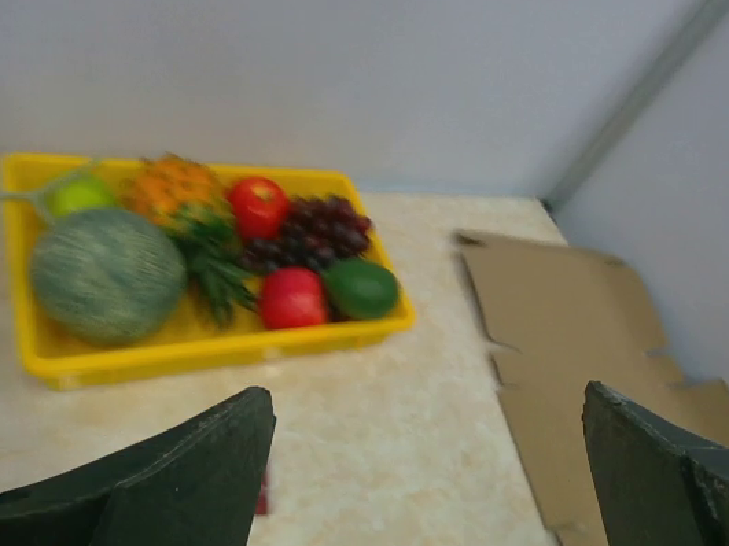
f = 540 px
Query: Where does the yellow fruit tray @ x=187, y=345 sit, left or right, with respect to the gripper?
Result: left
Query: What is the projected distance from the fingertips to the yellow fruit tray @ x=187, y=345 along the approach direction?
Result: 207 millimeters
